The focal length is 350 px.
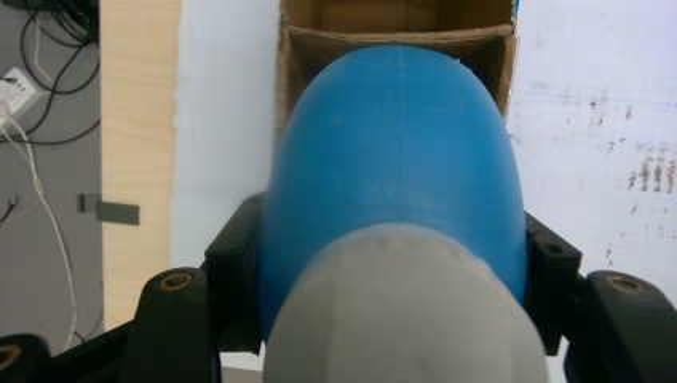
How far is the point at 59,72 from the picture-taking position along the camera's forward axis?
0.980 meters

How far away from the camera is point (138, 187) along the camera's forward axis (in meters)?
0.351

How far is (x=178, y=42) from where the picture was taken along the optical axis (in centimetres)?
31.6

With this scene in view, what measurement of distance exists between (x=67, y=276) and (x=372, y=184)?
134.5 centimetres

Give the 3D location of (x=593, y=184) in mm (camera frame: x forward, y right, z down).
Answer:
(310, 229, -7)

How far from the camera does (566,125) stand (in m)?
0.304

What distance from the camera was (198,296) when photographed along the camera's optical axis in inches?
2.52

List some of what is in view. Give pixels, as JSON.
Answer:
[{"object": "pale grey cap", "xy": [403, 319]}]

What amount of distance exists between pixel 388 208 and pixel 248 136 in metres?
0.280

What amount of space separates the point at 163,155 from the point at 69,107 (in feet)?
2.998

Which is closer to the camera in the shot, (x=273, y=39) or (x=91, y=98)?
(x=273, y=39)

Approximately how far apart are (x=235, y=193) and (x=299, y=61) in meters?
0.190

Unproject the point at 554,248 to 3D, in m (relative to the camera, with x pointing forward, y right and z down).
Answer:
(0.075, 0.047, 0.012)

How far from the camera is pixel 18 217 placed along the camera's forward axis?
1058 mm

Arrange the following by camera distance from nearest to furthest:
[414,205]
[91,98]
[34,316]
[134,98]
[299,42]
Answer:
1. [414,205]
2. [299,42]
3. [134,98]
4. [91,98]
5. [34,316]

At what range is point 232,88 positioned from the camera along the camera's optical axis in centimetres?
31.8

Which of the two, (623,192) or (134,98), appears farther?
(134,98)

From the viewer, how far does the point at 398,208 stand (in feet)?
0.216
